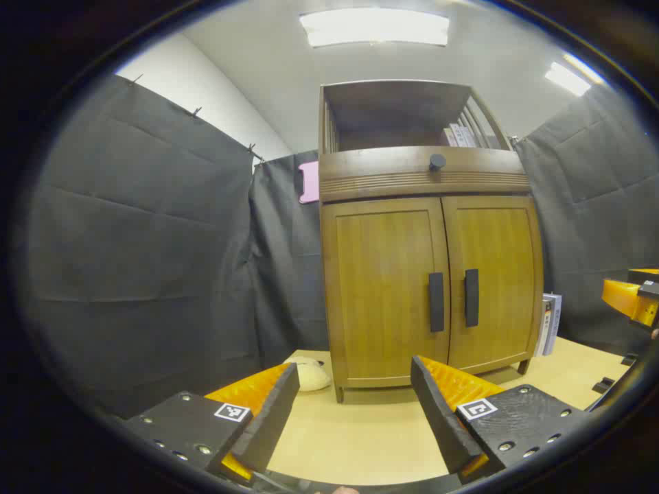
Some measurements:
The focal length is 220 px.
**Question:** farther from camera: the shoe cabinet @ x=429, y=274 than the point at x=280, y=407? Yes or no?
**Answer:** yes

**Question:** farther from camera: the point at x=381, y=237 than the point at x=266, y=405? Yes or no?
**Answer:** yes

**Question:** Compute the norm of the vector from the point at x=493, y=230 to the shoe cabinet @ x=429, y=274. I need it in cm. Roughly is fine. Digits only.
**Answer:** 16

**Question:** What's the depth of the point at x=427, y=333 in this frame in cm? Roughly is fine. Digits only.
**Answer:** 32

**Question:** What depth would a depth sensor at the camera report for the point at x=420, y=349 in cm? Roughly is fine. Digits only.
**Answer:** 32

**Question:** how far is the point at x=266, y=405 from the point at x=484, y=292 in real life
I need it in cm. Roughly is fine. Digits only.
**Answer:** 38

**Question:** Looking at this photo, what's the depth of the point at x=493, y=230 in cm? Roughly is fine. Digits only.
**Answer:** 31

